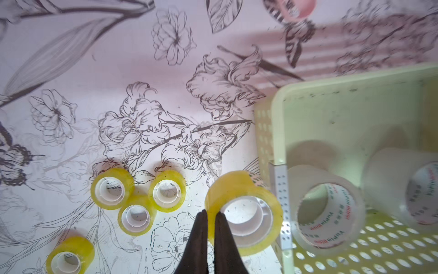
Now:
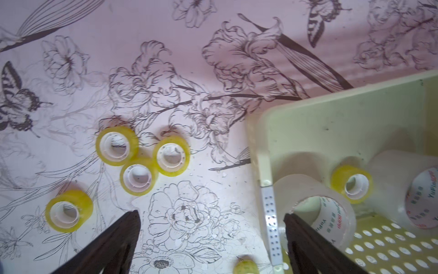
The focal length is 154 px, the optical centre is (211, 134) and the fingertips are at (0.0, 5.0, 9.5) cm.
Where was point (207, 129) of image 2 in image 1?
[200, 159]
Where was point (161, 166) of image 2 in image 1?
[158, 204]
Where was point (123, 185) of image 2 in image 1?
[122, 227]
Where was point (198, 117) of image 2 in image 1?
[190, 148]
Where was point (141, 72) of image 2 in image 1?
[129, 113]
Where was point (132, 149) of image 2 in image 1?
[128, 189]
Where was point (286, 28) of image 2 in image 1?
[264, 53]
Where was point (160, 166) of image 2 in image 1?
[156, 203]
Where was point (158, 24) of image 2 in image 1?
[141, 66]
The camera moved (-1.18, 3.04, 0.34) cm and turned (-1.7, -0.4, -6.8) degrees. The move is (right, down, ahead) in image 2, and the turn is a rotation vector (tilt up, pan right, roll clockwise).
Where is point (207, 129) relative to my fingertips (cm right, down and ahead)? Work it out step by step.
Match in image 1: (200, 159)
Lens distortion: small, but non-square pixels can throw off triangulation
Depth by eye ≈ 21.0 cm
Right of the camera = (x - centre x) * depth / focal length = (207 - 211) * 21.0 / 154 = -0.5 cm
Down from the camera = (y - centre y) * depth / focal length = (129 - 134) * 21.0 / 154 = -0.7 cm
Offset = (right, down, depth) - fingertips = (-0.5, -0.7, 21.0) - (0.0, 5.0, 9.5) = (-0.5, -5.7, 11.5) cm
Between the fingers? no
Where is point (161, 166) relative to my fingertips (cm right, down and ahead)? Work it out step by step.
Match in image 1: (158, 204)
Lens distortion: small, but non-square pixels can throw off triangulation
Depth by eye ≈ 19.5 cm
Right of the camera ≈ -6.4 cm
Down from the camera ≈ 3.9 cm
Offset = (right, down, depth) - fingertips = (-6.4, 3.9, 19.5) - (0.0, 5.0, 9.5) = (-6.4, -1.1, 10.0) cm
Between the fingers? no
